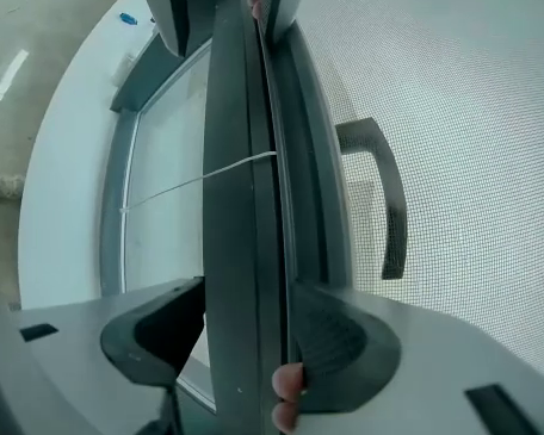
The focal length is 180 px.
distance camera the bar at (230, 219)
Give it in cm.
The bar at (230, 219) sits about 14.9 centimetres away.
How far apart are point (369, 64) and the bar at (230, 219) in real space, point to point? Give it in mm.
Somewhere around 221 millimetres.
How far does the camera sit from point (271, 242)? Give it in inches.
About 4.7 inches from the camera.
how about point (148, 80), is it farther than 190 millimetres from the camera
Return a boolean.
true
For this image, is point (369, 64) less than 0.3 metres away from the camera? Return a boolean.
true
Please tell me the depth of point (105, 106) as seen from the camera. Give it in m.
It's 0.459 metres away.
